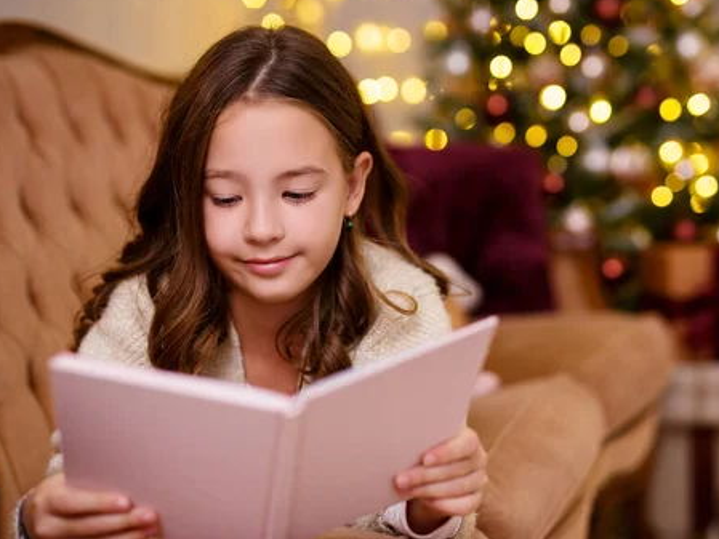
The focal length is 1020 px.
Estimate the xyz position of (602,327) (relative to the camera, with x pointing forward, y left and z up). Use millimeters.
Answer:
(2530, -606, -144)

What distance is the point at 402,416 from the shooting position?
101cm

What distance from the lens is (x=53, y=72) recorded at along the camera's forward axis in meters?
2.06

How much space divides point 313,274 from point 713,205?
8.30 ft

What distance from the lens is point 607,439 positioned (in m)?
2.32

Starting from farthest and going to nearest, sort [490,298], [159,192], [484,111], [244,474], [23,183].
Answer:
[484,111] → [490,298] → [23,183] → [159,192] → [244,474]

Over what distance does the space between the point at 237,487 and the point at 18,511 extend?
1.15ft

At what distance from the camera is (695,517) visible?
2994mm

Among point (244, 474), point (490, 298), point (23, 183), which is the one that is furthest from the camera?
point (490, 298)

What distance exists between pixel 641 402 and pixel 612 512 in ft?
0.91

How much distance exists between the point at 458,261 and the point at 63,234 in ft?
4.52

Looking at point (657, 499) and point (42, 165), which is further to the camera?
point (657, 499)

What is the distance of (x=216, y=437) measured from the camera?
898 millimetres

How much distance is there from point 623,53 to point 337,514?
2877 mm

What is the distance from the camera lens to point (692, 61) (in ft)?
11.8

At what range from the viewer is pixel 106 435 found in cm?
94

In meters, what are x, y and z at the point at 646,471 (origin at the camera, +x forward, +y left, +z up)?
(2.68, -0.76, -0.53)

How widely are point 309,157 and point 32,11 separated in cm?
172

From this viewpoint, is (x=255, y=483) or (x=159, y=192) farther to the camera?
(x=159, y=192)

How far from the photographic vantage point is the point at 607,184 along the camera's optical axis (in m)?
3.57

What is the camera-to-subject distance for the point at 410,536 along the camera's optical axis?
1204 millimetres

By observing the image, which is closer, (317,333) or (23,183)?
(317,333)

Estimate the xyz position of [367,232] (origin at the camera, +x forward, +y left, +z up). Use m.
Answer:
(1.51, -0.01, 0.05)
